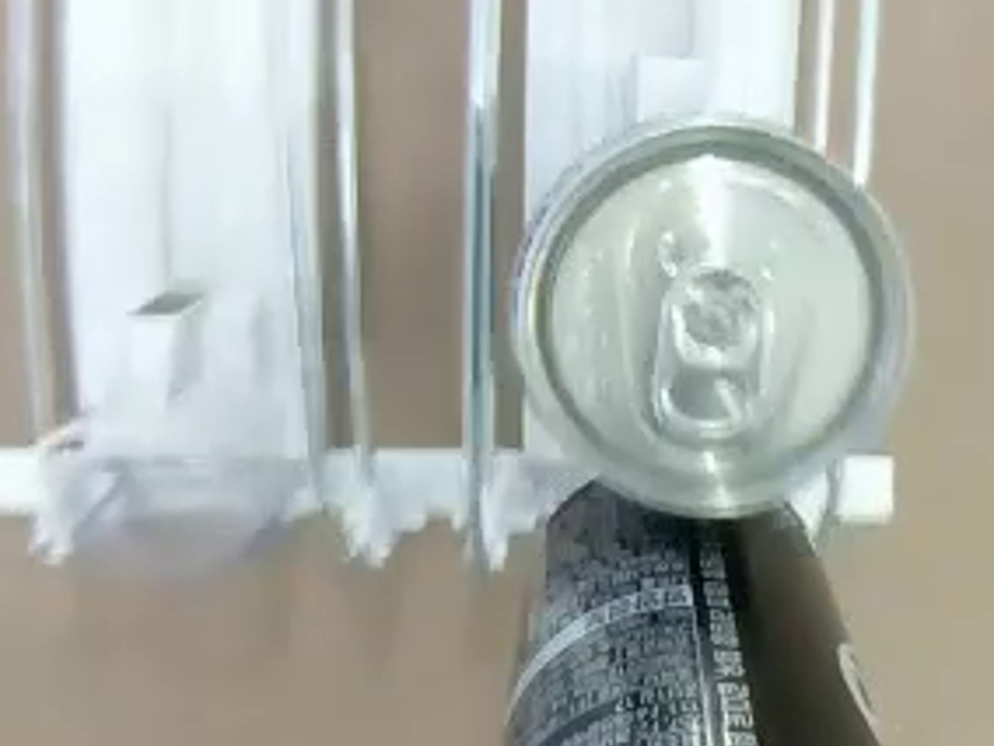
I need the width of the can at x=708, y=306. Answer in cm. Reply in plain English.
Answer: The true width of the can at x=708, y=306 is 5.6 cm.
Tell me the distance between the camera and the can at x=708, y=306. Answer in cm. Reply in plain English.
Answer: The distance from the camera to the can at x=708, y=306 is 17.4 cm.
